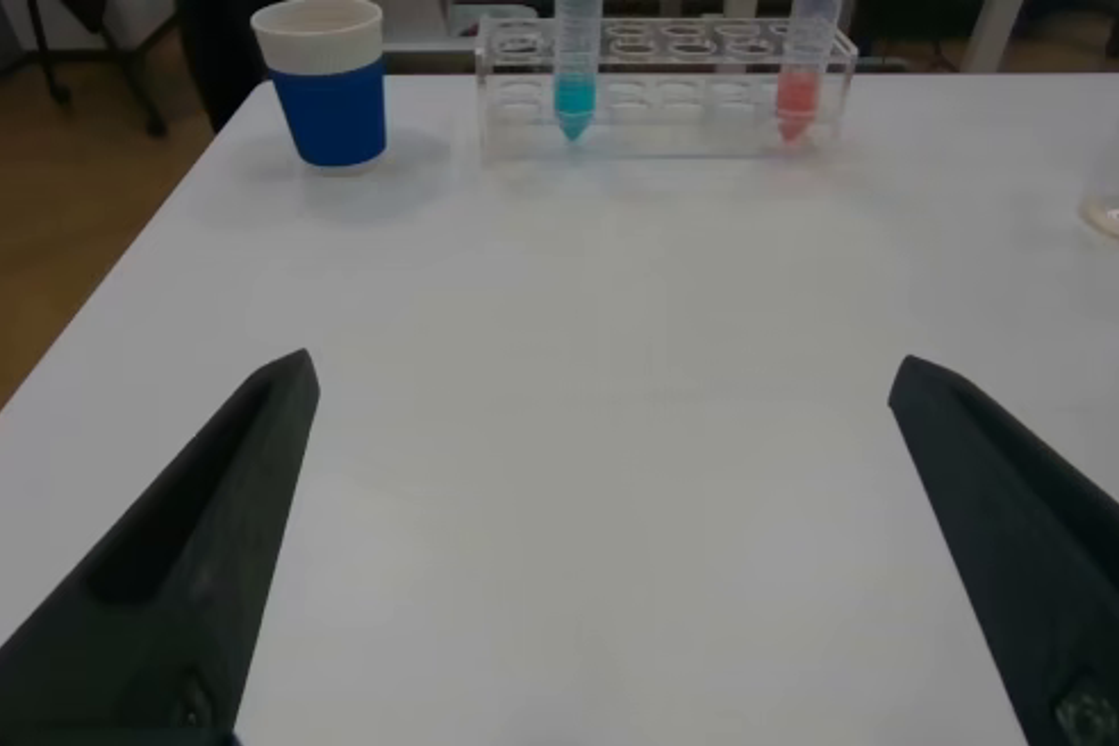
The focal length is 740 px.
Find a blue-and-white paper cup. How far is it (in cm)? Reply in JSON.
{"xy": [324, 60], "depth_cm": 42.8}
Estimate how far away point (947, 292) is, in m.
0.391
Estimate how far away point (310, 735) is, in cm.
22.3
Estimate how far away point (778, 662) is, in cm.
24.0
